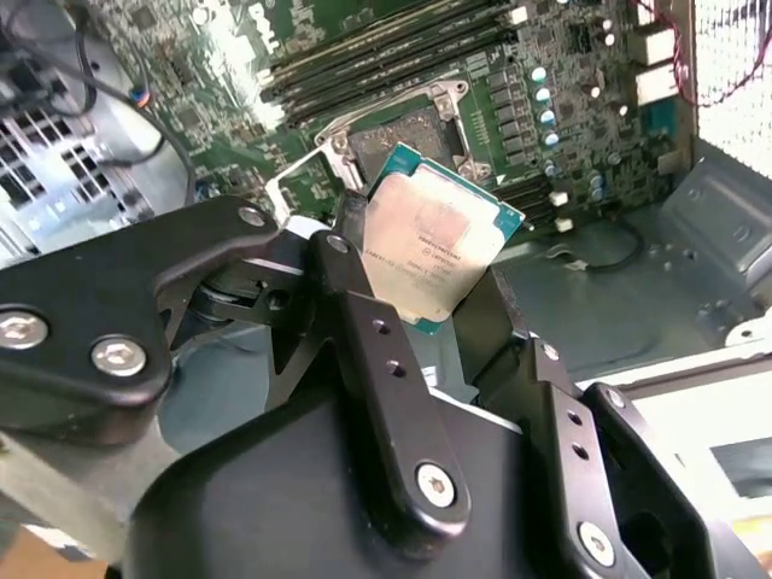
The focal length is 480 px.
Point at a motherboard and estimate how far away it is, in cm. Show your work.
Position in the image: (539, 99)
Opposite edges: (159, 115), (673, 115)
Size in the image = 673 - 159 = 514 px
True size: about 32.0 cm
Depth = focal length * true size / size in the image = 480 * 32.0 / 514 = 29.9 cm
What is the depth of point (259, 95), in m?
0.282
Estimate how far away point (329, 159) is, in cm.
31.1
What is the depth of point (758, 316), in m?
0.199
